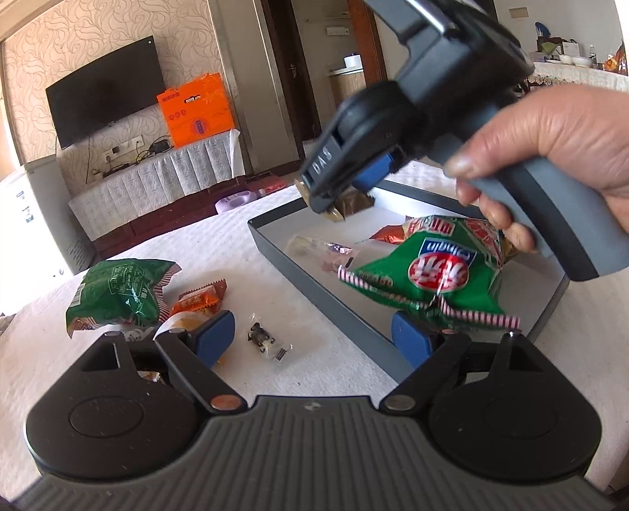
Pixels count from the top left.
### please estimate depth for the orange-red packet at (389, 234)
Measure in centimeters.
31.1 centimeters.

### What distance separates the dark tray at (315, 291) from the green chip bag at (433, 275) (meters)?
0.105 meters.

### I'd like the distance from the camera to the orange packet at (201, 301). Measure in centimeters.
25.2 centimeters.

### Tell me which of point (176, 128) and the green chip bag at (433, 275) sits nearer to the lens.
The green chip bag at (433, 275).

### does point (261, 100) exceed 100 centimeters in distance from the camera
Yes.

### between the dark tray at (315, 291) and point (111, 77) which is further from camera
Point (111, 77).

